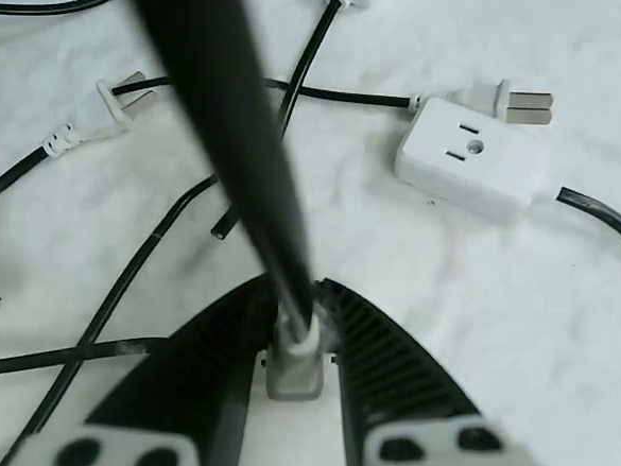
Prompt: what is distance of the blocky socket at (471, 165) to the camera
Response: The blocky socket at (471, 165) lies at roughly 16.2 cm from the camera.

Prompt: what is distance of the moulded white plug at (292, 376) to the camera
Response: The moulded white plug at (292, 376) lies at roughly 12.2 cm from the camera.

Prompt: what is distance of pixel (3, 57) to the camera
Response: Pixel (3, 57) lies at roughly 23.0 cm from the camera.

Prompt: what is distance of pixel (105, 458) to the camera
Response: Pixel (105, 458) lies at roughly 7.3 cm from the camera.

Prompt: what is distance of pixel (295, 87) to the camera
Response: Pixel (295, 87) lies at roughly 20.1 cm from the camera.

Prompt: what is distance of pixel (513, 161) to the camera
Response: Pixel (513, 161) lies at roughly 16.1 cm from the camera.

